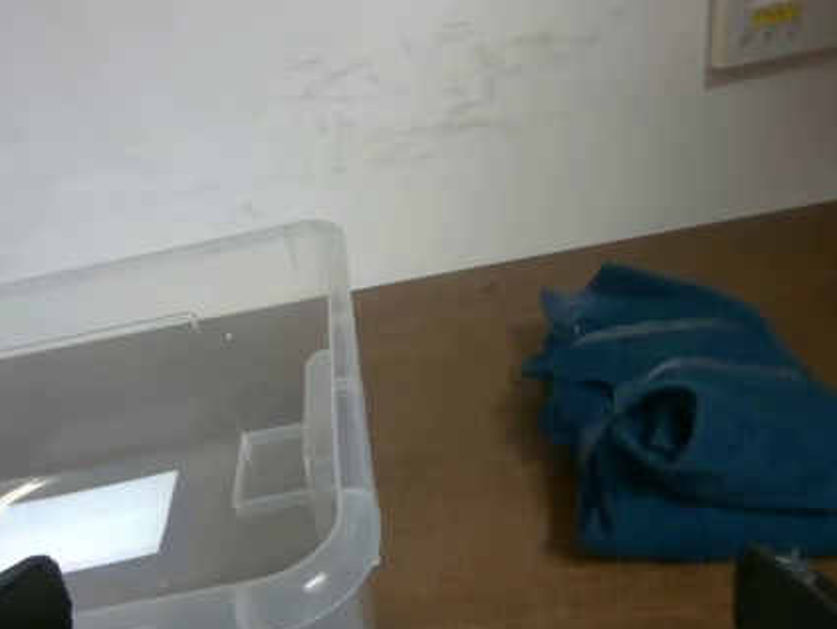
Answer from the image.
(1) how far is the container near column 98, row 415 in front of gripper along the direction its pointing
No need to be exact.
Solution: 0.30 metres
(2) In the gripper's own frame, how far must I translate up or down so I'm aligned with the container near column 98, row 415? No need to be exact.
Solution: 0.14 metres down
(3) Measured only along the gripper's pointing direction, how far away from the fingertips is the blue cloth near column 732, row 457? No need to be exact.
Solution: 0.15 metres
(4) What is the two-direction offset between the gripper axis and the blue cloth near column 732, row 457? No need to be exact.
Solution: 0.15 metres to the right / 0.08 metres down
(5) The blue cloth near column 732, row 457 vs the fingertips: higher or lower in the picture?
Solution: Higher
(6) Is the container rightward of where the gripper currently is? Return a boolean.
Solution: False
